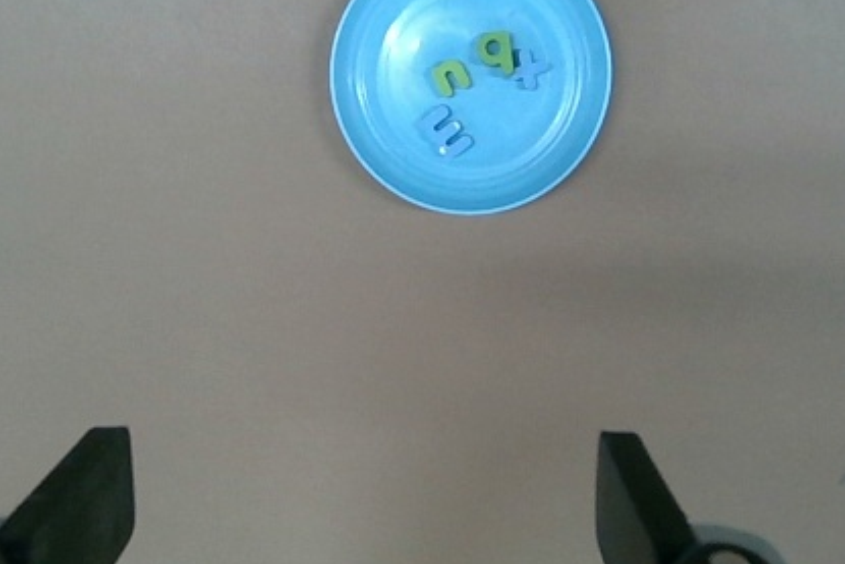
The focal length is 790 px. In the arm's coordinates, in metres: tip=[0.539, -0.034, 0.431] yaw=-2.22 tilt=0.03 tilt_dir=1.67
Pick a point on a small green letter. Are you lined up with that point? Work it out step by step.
Small green letter: pixel (499, 58)
Where the gripper would land: (413, 201)
Offset right in the image ≈ 0.064 m
Offset up in the image ≈ 0.103 m
Image right, in the arm's axes = (cos(yaw), sin(yaw)) = (cos(-2.22), sin(-2.22)) = (-0.605, -0.797)
Image up, in the arm's axes = (-sin(yaw), cos(yaw)) = (0.797, -0.605)
Move = offset right × image right + offset up × image up = 0.064 × (-0.605, -0.797) + 0.103 × (0.797, -0.605) = (0.043, -0.113) m
Goal = tip + move = (0.539, -0.034) + (0.043, -0.113) = (0.582, -0.147) m
Length of the move = √(0.043² + (-0.113)²) = 0.121 m
Lined up (within 0.02 m)? 0.121 ≥ 0.02, so no
